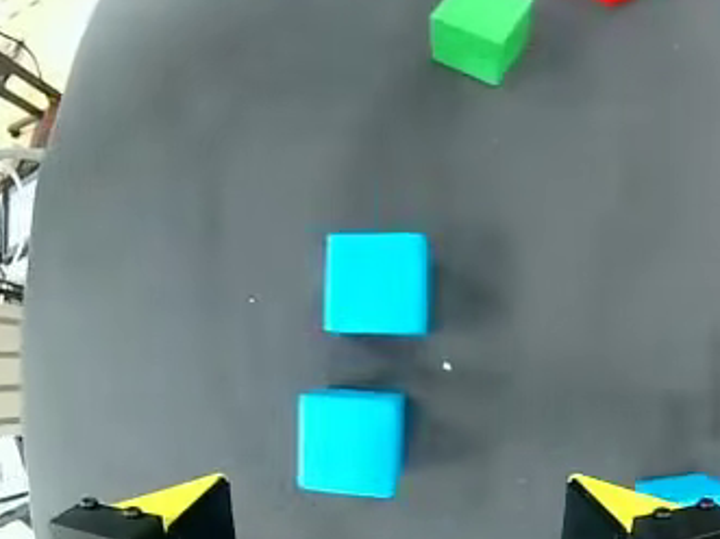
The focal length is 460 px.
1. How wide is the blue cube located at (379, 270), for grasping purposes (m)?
0.031 meters
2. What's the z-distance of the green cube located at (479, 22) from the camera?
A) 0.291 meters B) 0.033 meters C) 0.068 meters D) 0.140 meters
D
